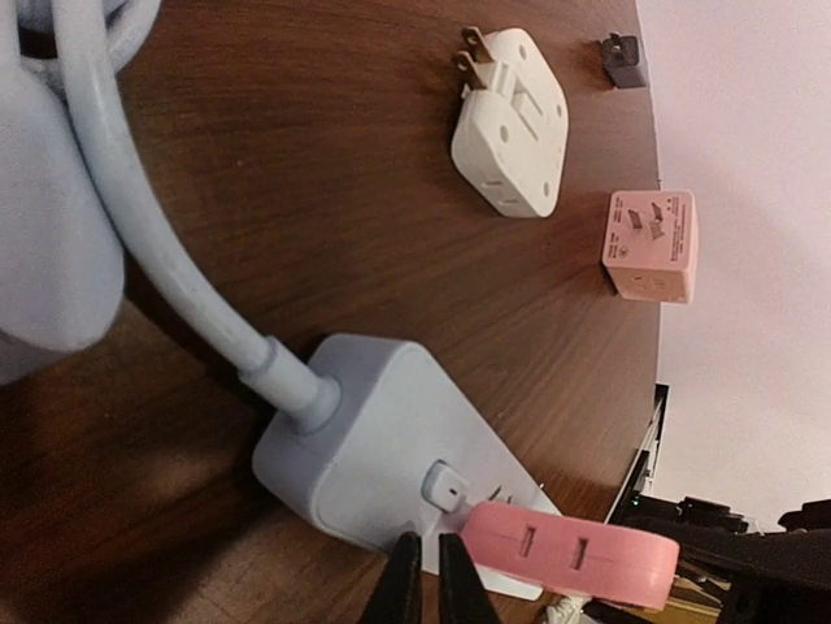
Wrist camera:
wrist view, how much up or down to line the jaws with the white plug at 512,130? Tell me briefly. Jog 0.09m up.
Would you say the white plug at 512,130 is left or right of the gripper? Tell me briefly. For the white plug at 512,130, it's right.
What's the remaining forward stroke to the white plug at 512,130? Tell me briefly. I'd say 0.09m.
